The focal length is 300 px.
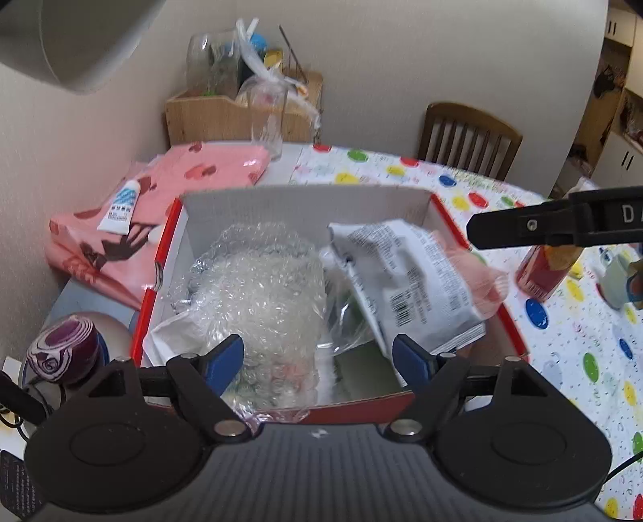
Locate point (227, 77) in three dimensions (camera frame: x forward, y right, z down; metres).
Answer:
(0.647, -0.239, -0.497)

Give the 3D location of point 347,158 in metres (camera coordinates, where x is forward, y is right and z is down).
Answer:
(0.589, 0.059, -0.225)

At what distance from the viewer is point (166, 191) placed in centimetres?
45.9

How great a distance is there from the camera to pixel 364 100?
1.095 meters

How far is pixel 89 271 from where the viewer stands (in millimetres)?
309

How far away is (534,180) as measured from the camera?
1.236 m

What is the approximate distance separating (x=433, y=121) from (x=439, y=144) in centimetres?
12.7

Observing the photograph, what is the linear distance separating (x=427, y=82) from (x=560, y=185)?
8.131 ft

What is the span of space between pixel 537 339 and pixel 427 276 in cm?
27.0

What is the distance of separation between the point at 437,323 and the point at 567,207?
0.122 metres

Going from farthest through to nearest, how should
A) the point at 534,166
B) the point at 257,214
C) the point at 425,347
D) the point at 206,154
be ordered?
the point at 534,166
the point at 206,154
the point at 257,214
the point at 425,347

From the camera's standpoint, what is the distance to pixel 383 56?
3.104ft

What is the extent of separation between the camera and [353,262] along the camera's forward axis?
9.26 inches

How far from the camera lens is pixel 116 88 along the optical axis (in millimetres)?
397

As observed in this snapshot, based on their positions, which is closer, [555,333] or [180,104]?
[555,333]

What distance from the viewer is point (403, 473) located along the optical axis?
45 mm

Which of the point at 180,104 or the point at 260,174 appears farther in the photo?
the point at 180,104

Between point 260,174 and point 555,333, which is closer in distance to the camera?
point 555,333

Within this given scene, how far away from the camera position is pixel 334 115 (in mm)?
1154

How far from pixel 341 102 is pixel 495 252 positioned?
964 millimetres

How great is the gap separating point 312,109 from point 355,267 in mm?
570

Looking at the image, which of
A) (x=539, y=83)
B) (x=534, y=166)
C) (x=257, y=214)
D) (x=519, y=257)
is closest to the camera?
(x=257, y=214)

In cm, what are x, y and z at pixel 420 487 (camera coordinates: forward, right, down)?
(4.1, 1.8, 3.9)
